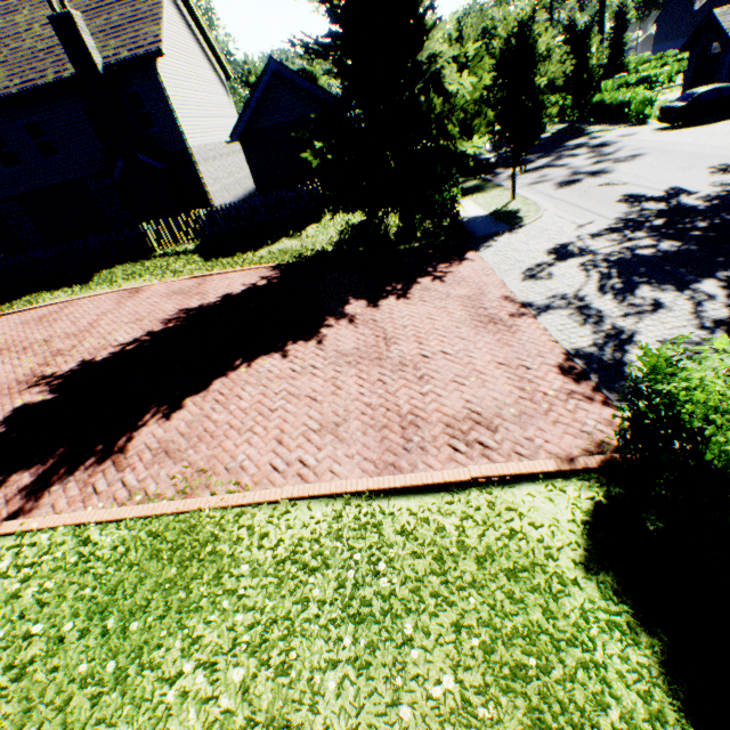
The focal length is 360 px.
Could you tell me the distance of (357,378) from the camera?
6945 millimetres

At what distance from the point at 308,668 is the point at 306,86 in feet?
63.0

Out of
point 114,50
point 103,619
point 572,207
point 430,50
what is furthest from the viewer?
point 114,50

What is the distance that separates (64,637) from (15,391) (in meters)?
6.77

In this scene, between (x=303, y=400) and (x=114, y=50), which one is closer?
(x=303, y=400)

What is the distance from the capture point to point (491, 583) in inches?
146

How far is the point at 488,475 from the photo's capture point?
4.78 meters

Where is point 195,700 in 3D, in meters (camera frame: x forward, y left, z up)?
(3.18, 1.48, -2.93)

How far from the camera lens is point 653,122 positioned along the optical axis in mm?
24312

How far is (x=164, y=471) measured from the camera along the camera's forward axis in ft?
17.9

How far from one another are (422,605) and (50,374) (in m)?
9.49

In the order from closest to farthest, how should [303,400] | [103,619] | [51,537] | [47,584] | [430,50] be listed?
[103,619] → [47,584] → [51,537] → [303,400] → [430,50]

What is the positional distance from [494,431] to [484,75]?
11916 mm

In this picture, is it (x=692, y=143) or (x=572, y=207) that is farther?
(x=692, y=143)

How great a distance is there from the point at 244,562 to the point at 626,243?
39.1 ft

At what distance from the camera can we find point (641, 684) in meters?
2.99

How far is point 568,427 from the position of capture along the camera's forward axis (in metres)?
5.41

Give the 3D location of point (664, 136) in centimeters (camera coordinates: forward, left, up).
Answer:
(1997, -1638, 1251)

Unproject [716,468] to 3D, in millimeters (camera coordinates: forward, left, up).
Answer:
(3230, -3114, -914)

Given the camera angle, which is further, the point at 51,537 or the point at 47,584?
the point at 51,537

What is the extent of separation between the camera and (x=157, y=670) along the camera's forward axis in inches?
133

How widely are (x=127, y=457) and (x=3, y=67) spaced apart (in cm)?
2199

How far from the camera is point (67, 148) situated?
56.1 feet
